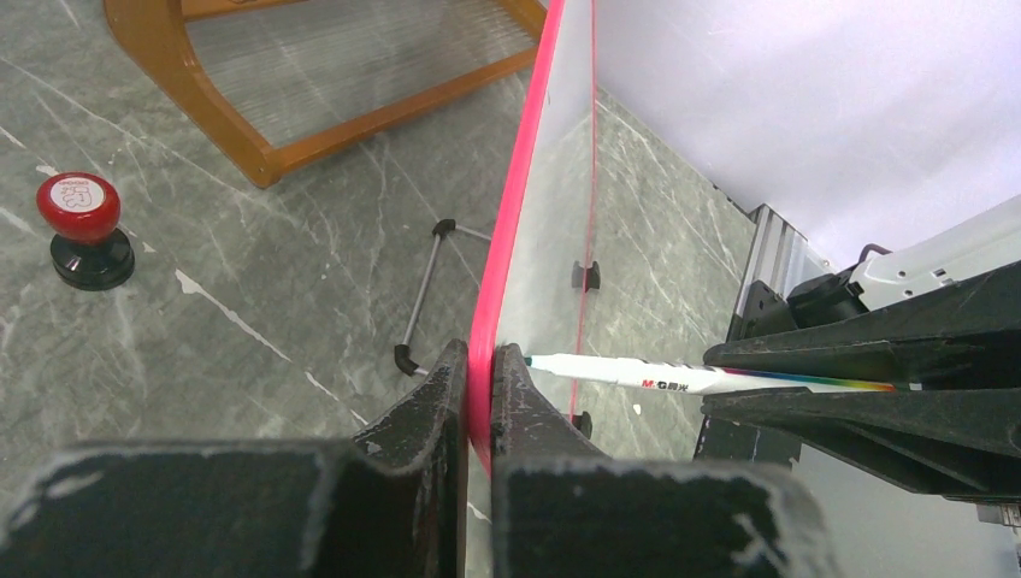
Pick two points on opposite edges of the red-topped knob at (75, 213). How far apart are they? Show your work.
True size ≈ 3.8 cm
Edges: (67, 239), (88, 174)
Size in the image = sqrt((88 - 67)^2 + (239 - 174)^2) = 68 px
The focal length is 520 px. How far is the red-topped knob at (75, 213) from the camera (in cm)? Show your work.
Depth = focal length * true size / size in the image = 520 * 3.8 / 68 = 29.1 cm
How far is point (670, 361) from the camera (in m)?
0.546
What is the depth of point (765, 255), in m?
0.738
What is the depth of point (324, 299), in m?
0.399
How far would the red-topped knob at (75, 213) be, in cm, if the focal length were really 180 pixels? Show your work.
Depth = focal length * true size / size in the image = 180 * 3.8 / 68 = 10.1 cm
